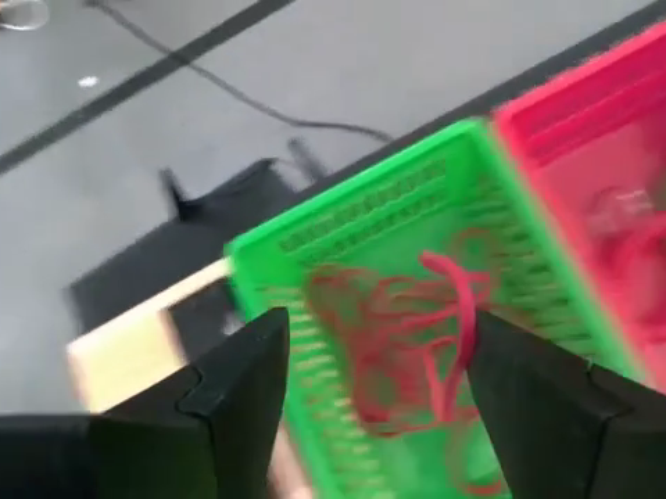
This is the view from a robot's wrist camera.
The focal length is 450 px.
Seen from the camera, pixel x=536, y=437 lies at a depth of 7.3 cm.
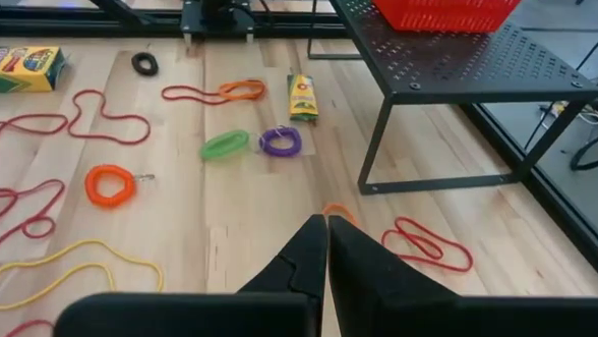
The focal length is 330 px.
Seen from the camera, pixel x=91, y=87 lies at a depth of 45.8 cm.
